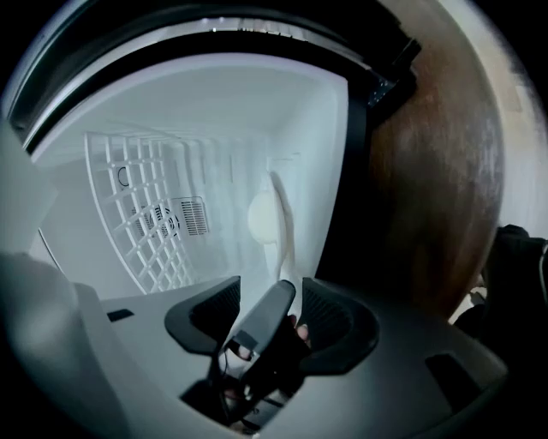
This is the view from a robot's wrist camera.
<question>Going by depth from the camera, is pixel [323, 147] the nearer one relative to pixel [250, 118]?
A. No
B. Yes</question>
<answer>B</answer>
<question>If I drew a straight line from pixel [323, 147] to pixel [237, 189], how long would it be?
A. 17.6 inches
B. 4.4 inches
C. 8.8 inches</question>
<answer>C</answer>
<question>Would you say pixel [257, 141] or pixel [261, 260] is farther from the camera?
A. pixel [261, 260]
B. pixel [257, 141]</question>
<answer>A</answer>
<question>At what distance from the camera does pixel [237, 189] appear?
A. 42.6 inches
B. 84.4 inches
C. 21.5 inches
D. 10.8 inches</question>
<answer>D</answer>
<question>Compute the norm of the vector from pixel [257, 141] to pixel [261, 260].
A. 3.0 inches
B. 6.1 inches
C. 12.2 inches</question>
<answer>C</answer>
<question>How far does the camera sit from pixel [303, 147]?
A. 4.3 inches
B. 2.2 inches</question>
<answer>A</answer>
